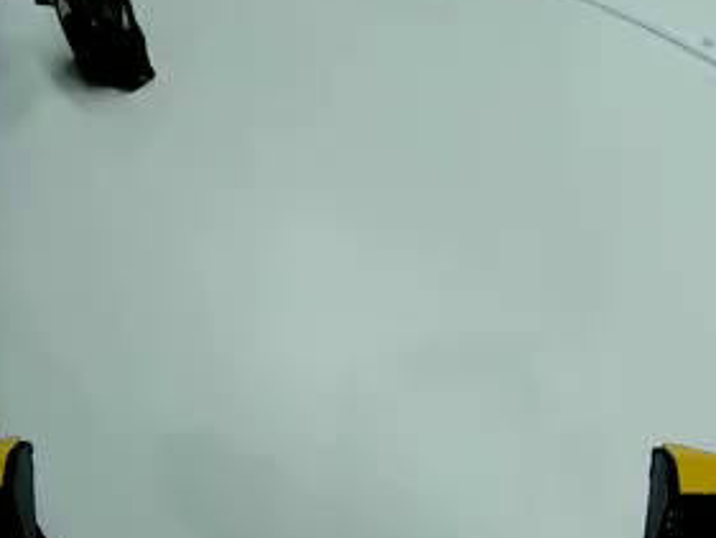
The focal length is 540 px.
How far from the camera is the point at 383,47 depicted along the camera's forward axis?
0.377 m

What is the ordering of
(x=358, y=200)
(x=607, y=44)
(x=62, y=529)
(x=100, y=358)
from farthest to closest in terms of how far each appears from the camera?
(x=607, y=44), (x=358, y=200), (x=100, y=358), (x=62, y=529)

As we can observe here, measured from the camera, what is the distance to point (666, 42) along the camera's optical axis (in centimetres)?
40.7

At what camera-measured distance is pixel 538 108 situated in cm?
33.5

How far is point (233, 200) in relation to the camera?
0.920ft

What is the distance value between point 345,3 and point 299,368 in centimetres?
33.5

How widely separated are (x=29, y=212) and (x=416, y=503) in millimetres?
256

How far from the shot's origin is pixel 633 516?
0.181 metres

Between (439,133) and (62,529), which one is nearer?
(62,529)

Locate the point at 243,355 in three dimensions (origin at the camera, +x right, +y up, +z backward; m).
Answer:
(-0.048, -0.038, -0.226)

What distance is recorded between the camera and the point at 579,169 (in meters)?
0.299

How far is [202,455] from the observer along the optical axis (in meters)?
0.198

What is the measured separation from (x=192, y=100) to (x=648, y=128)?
31.4 cm

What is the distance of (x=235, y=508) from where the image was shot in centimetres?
18.6

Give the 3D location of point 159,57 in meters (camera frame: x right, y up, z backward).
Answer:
(-0.153, 0.158, -0.370)

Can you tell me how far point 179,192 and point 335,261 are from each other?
0.099 meters

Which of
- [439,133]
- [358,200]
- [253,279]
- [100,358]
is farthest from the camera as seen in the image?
[439,133]

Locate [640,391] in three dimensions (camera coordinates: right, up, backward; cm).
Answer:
(12.5, -5.9, -21.5)

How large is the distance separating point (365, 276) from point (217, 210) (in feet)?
0.287

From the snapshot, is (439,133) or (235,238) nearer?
(235,238)

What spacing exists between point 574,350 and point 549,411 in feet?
0.110

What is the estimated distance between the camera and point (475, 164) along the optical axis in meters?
0.300

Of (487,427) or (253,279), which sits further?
(253,279)
